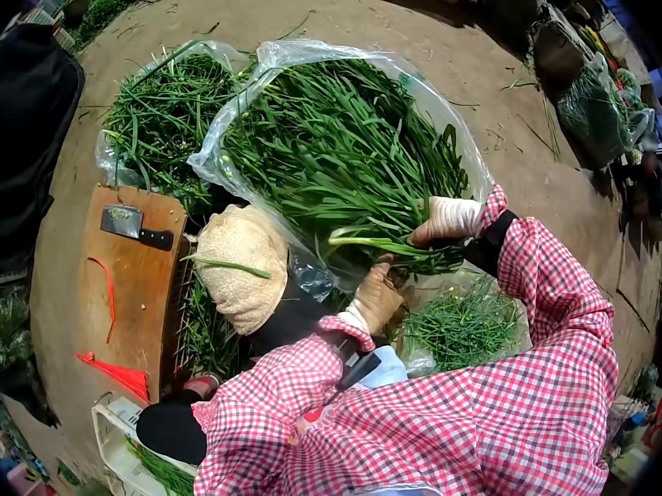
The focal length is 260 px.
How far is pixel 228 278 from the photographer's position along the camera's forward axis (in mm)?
328

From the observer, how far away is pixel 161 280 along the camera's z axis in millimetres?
469

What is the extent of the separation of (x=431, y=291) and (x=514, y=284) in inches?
20.09

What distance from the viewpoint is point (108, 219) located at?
45.6cm

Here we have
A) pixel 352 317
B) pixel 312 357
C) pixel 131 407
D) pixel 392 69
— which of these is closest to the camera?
pixel 312 357

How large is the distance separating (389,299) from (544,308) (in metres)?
0.243

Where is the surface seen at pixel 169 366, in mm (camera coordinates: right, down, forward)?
(-464, 345, 567)

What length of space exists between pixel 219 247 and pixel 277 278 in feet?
0.307

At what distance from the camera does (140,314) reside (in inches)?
18.18

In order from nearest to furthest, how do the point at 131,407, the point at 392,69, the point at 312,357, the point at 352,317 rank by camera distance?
1. the point at 312,357
2. the point at 352,317
3. the point at 392,69
4. the point at 131,407

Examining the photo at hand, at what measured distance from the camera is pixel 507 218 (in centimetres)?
28.5

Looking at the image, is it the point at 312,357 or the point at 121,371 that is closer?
the point at 312,357

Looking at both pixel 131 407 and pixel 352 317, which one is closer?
pixel 352 317

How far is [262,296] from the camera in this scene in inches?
13.32

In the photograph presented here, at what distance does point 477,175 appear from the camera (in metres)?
0.432

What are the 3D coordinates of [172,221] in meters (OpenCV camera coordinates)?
(-0.340, -0.057, 0.469)

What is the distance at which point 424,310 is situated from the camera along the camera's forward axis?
0.765m

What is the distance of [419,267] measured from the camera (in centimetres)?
37.9

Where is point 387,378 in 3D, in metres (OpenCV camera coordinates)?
(0.093, 0.210, 0.365)

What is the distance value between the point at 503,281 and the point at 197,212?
0.670 meters

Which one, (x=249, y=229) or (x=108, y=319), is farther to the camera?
(x=108, y=319)

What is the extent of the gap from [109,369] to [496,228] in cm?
93.3

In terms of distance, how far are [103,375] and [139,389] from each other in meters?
0.173
